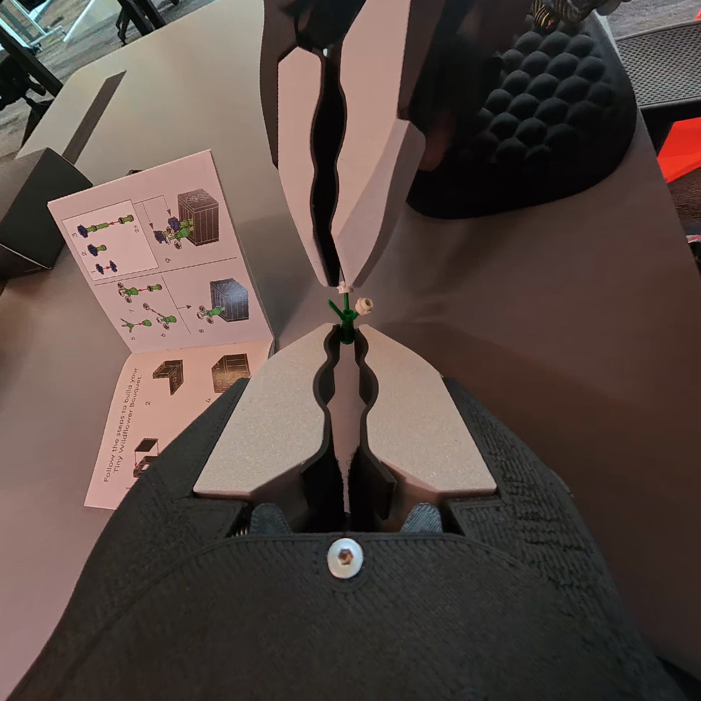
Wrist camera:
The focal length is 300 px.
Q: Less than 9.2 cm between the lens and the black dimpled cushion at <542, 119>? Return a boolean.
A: False
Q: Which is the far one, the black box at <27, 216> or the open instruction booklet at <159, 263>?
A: The black box
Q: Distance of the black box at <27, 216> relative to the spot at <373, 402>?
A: Roughly 41 cm
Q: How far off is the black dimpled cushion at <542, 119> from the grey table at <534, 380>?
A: Roughly 14 cm
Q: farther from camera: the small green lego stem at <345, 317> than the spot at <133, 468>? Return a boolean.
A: False
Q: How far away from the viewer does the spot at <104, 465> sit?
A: Roughly 19 cm
